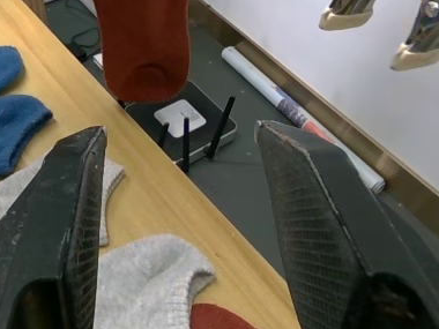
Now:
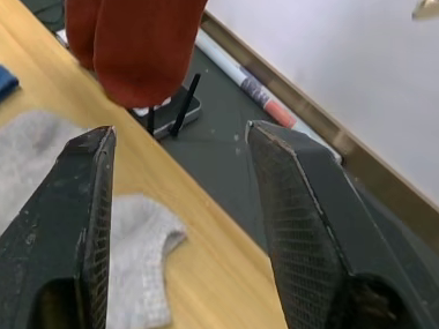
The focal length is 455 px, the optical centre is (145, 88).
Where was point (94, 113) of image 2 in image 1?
[121, 144]
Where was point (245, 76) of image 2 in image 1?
[282, 97]
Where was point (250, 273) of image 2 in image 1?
[274, 306]
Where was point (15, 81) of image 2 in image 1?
[49, 114]
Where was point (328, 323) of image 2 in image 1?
on the gripper
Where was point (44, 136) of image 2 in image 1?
hidden
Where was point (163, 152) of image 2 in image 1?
[190, 184]
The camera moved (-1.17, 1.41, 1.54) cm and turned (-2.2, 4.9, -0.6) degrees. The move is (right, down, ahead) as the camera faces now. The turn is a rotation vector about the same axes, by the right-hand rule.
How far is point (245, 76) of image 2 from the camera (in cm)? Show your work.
Same point in image 1: (282, 97)
Lens distortion: small
Without the rotation = (282, 97) rotated by (2.2, -4.9, 0.6) degrees = (241, 81)
Shift in y = 81 - 76 = 5 px, too small to triangulate
Estimated depth ≈ 139.5 cm
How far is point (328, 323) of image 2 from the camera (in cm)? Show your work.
Same point in image 1: it moves with the camera, so can't triangulate
Estimated depth ≈ 6.2 cm
